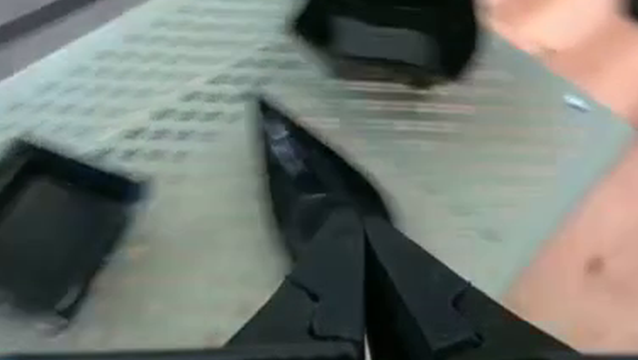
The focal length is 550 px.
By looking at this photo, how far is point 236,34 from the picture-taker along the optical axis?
0.930 ft

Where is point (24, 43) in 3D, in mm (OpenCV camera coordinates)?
(-838, -388, 1528)

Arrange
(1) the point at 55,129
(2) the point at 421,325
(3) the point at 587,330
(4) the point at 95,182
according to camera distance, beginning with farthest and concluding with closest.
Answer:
(3) the point at 587,330
(1) the point at 55,129
(4) the point at 95,182
(2) the point at 421,325

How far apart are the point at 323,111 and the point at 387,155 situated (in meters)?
0.04

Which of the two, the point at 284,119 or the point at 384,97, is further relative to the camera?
the point at 384,97

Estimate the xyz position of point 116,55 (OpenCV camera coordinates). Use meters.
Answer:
(-0.102, -0.063, 0.271)

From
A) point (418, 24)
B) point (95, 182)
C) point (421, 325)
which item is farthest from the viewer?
point (418, 24)

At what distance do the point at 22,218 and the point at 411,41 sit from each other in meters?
0.19

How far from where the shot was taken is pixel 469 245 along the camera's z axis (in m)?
0.23

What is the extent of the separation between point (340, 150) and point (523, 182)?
0.279ft

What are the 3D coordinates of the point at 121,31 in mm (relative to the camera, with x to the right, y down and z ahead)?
(-102, -77, 279)

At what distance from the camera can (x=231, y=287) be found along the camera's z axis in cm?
21.9

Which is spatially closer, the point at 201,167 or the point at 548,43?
the point at 201,167

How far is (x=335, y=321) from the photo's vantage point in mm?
66

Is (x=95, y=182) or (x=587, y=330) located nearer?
(x=95, y=182)

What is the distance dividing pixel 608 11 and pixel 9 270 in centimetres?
55.8

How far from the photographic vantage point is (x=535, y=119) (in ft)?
0.88

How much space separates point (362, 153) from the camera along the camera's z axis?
9.97 inches

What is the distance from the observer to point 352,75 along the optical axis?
0.893 feet

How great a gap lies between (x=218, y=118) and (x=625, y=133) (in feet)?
0.65

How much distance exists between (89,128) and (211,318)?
10.6cm

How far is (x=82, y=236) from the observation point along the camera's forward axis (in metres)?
0.22

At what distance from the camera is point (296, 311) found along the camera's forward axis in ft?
0.22
